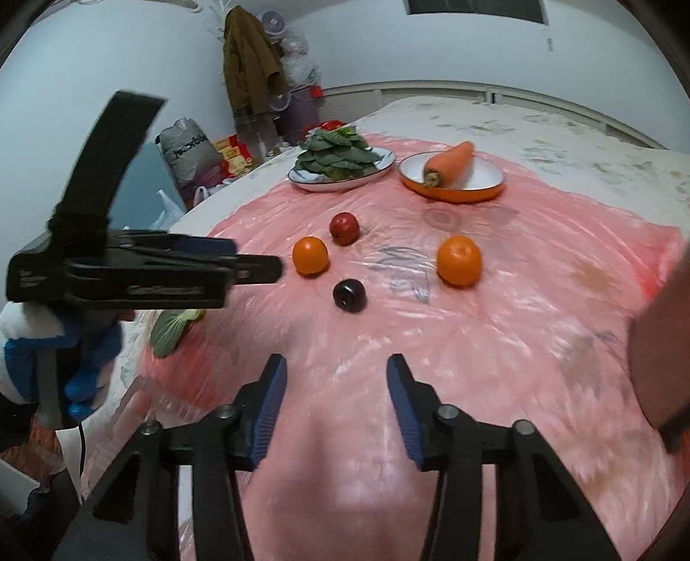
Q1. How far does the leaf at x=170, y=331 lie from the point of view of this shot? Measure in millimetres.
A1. 236 millimetres

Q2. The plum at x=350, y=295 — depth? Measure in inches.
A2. 8.8 inches

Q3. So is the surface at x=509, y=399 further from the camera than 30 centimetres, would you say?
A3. nope

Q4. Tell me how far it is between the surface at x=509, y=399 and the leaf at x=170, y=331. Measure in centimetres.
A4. 31.0 centimetres

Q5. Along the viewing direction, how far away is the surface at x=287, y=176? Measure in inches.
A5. 19.3 inches

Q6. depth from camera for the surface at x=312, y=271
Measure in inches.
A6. 10.5 inches

